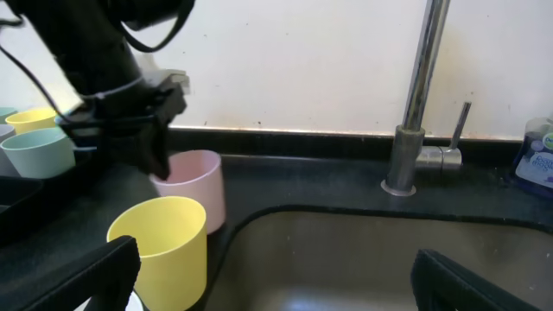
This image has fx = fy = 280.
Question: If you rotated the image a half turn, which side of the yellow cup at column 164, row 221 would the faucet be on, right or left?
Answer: left

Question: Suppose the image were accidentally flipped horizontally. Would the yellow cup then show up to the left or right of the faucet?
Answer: right

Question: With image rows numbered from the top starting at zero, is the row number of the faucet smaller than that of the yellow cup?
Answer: yes

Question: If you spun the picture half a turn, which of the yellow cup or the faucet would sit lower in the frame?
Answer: the faucet

